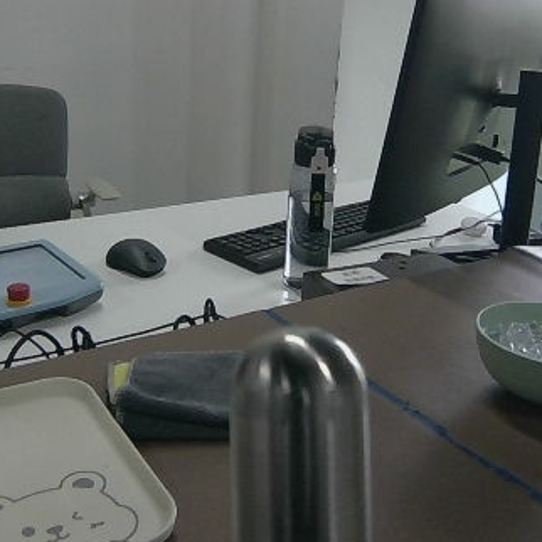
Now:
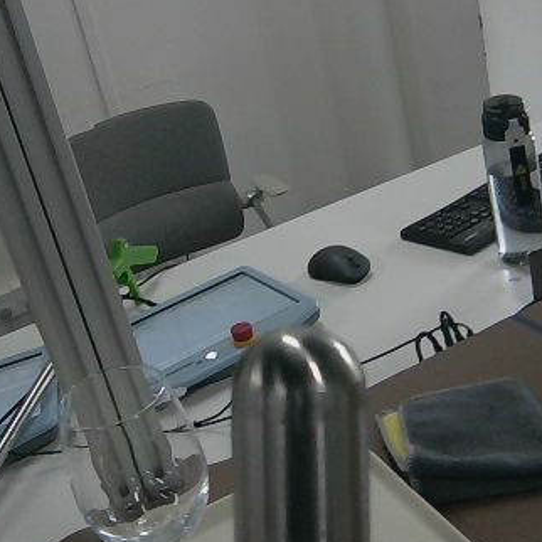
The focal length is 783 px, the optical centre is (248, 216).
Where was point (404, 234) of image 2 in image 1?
[207, 245]
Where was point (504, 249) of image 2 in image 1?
[288, 272]
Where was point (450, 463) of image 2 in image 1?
[154, 403]
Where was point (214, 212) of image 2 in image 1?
[41, 205]
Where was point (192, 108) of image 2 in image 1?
[45, 96]
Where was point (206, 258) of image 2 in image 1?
[11, 229]
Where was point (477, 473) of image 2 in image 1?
[176, 415]
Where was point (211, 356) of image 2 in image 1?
out of view
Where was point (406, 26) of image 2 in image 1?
[269, 74]
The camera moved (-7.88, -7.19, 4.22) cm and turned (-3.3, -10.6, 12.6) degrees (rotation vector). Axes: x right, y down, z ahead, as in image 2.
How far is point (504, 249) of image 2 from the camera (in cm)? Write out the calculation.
In image 1: (288, 272)
Lens distortion: small
Corrected for the turn = (288, 272) rotated by (3.3, 10.6, -12.6) degrees = (442, 201)
Disparity in x = 442 - 504 = -62 px
Pixels from centre = 442 - 248 = 194 px
Depth = (focal length × move right - pixels from centre × move ahead) / disparity = (783 × (-7.88) - 194 × 4.22) / (-62) = (-6170.04 - 818.68) / (-62) = -6988.72 / (-62) = 112.7 cm
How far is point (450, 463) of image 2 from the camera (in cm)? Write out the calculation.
In image 1: (154, 403)
Lens distortion: small
Corrected for the turn = (154, 403) rotated by (3.3, 10.6, -12.6) degrees = (336, 356)
Disparity in x = 336 - 450 = -114 px
Pixels from centre = 336 - 248 = 88 px
Depth = (focal length × move right - pixels from centre × move ahead) / disparity = (783 × (-7.88) - 88 × 4.22) / (-114) = (-6170.04 - 371.36) / (-114) = -6541.4 / (-114) = 57.4 cm
